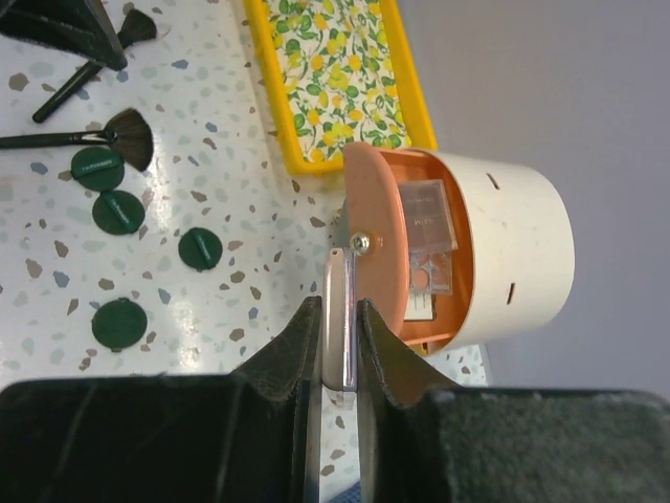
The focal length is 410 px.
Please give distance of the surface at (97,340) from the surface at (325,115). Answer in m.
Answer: Around 0.404 metres.
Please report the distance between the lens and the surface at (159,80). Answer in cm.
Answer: Around 51.1 centimetres.
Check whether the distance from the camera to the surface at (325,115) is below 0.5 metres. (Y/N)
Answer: N.
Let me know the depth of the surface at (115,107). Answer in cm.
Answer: Around 48.1 centimetres.
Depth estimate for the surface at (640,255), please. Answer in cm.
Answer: Around 48.9 centimetres.
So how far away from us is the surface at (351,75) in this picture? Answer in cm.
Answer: Around 61.4 centimetres.
